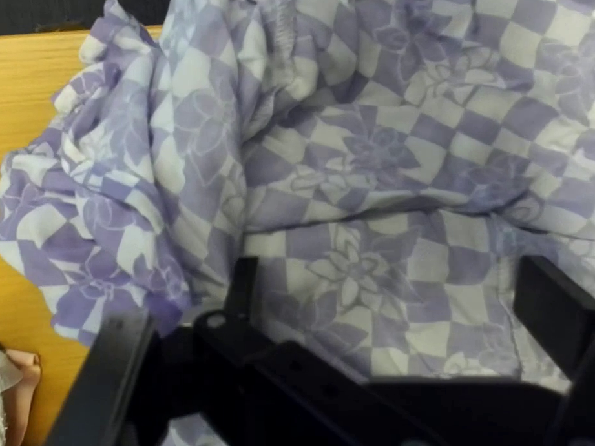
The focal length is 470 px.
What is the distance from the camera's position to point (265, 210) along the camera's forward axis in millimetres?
159

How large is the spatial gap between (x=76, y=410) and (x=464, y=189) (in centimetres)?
13.6

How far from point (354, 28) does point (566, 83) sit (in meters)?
0.086

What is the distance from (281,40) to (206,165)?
5.1 cm

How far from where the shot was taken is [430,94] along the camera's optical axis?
17.6 cm

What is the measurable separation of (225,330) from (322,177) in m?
0.073

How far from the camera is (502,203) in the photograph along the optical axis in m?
0.168

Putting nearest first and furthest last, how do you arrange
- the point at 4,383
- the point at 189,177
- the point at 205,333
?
the point at 205,333 < the point at 189,177 < the point at 4,383

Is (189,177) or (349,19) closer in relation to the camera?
(189,177)

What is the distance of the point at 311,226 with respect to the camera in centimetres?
16.4

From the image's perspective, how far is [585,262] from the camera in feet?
0.552

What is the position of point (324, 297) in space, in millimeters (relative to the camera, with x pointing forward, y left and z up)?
(160, -9, -25)

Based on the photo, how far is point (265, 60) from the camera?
0.508 feet

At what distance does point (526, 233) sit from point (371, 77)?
0.080m

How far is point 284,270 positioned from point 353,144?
2.00 inches

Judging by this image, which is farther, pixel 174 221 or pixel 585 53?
pixel 585 53

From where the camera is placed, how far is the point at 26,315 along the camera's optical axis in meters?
0.336

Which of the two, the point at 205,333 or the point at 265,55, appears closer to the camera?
the point at 205,333

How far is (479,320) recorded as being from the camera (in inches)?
6.50

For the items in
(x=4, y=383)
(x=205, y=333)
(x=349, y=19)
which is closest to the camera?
(x=205, y=333)

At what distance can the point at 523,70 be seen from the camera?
180 mm

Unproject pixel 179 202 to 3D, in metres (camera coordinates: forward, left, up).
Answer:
(0.144, 0.036, 0.006)

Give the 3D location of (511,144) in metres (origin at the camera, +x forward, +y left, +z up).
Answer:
(0.174, -0.079, 0.029)
